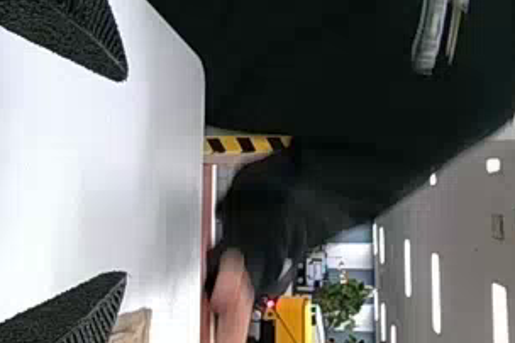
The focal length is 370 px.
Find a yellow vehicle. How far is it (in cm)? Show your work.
Pixel: (285, 316)
Edge pixels: (262, 330), (312, 334)
Size in pixels = √((312 − 262)² + (334 − 330)²) = 50 px
True size ≈ 61.0 cm
Distance from the camera = focal length × true size ÷ size in pixels = 370 × 61.0 ÷ 50 = 451.4 cm
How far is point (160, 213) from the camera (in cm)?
48.0
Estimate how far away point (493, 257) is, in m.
3.93
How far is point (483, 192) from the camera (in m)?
4.20
